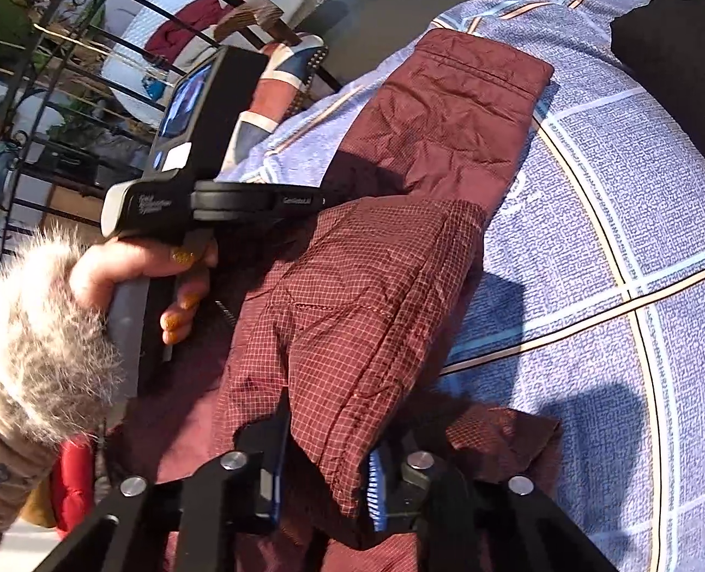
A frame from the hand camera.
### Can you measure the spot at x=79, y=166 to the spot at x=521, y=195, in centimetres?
160.1

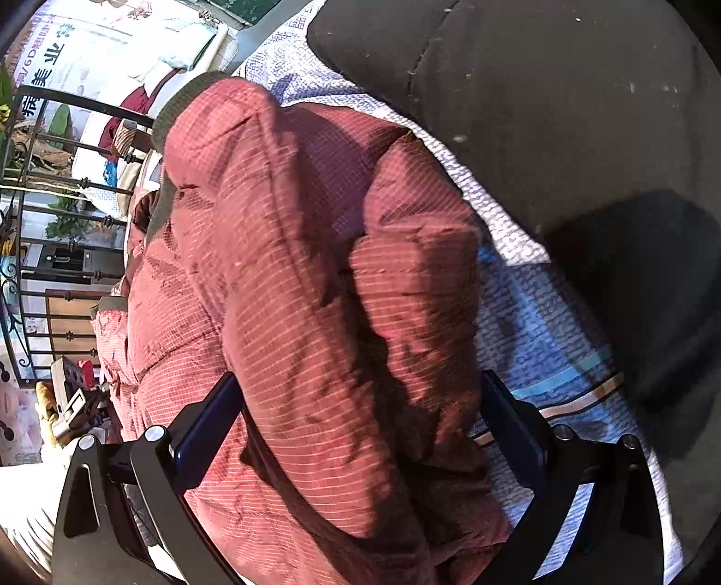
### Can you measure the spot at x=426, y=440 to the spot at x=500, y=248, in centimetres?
9.4

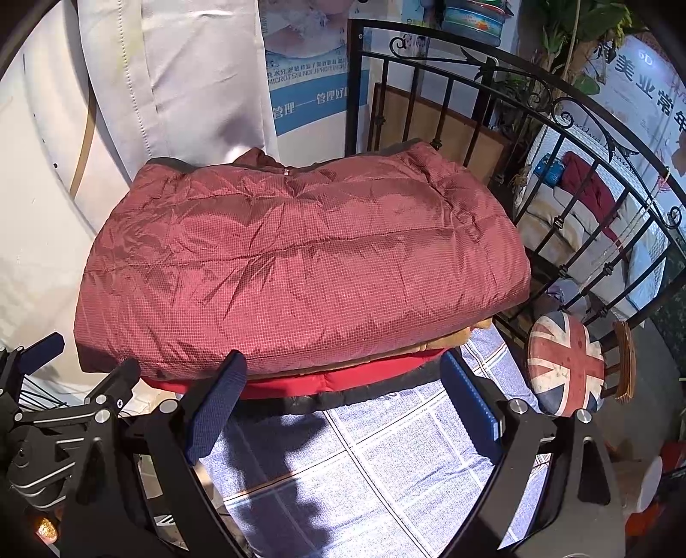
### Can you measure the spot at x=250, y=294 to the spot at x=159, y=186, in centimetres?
20.7

